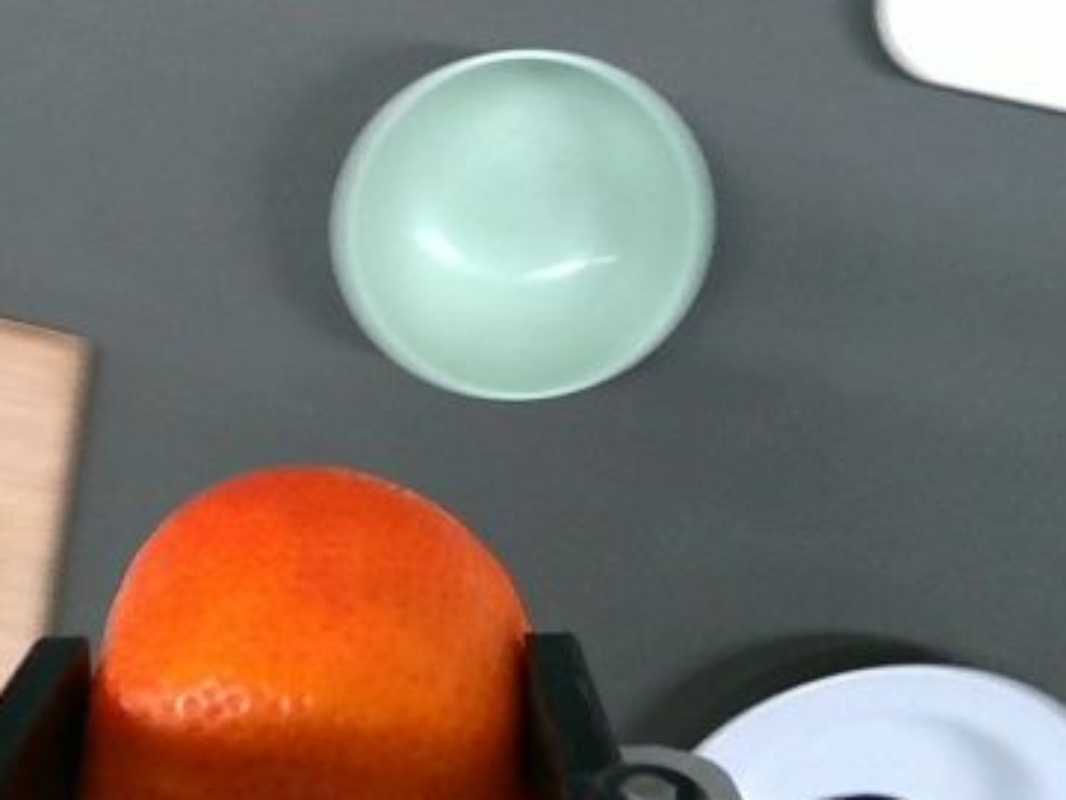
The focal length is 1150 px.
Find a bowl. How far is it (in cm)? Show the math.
Location: (527, 196)
Opposite edges: (332, 225), (713, 225)
Size in the image = 713 - 332 = 381 px
True size ≈ 14.1 cm
Depth = focal length · true size / size in the image = 1150 · 14.1 / 381 = 42.6 cm
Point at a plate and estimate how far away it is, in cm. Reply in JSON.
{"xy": [958, 742], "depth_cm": 54.9}
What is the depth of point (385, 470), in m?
0.522
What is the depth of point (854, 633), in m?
0.544
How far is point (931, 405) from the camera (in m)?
0.502
